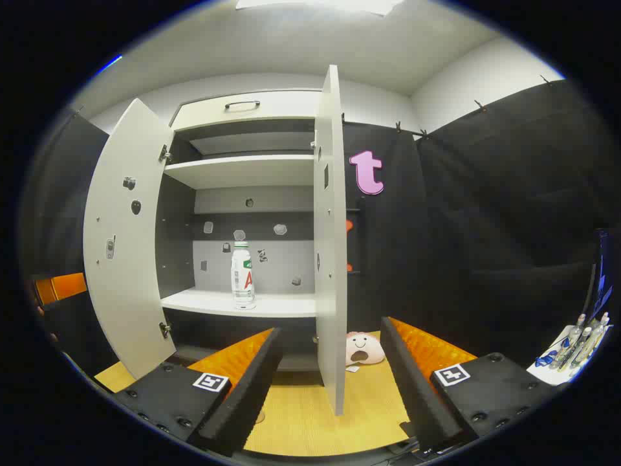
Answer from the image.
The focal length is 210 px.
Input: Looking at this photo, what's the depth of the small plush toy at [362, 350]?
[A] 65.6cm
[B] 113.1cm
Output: [A]
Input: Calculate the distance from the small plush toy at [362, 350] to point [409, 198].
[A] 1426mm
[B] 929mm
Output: [B]
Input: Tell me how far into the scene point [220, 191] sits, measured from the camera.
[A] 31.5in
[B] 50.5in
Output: [A]
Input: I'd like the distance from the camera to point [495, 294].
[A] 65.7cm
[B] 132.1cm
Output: [A]
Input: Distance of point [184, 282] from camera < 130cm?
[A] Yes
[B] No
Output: [A]
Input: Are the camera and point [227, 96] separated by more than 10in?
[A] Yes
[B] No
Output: [A]
